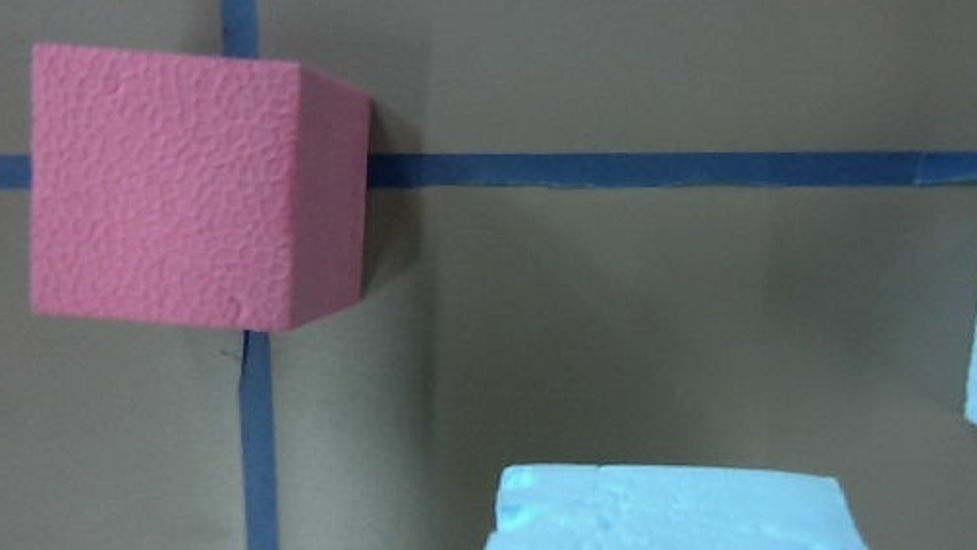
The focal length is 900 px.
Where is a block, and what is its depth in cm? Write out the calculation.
Location: (201, 180)
Edges: (33, 179), (363, 200)
Size in pixels = √((363 - 33)² + (200 - 179)²) = 331 px
Real size ≈ 7.8 cm
Distance from the camera = focal length × real size / size in pixels = 900 × 7.8 / 331 = 21.2 cm
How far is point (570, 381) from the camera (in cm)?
26.7
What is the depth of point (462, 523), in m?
0.272
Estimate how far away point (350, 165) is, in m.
0.242
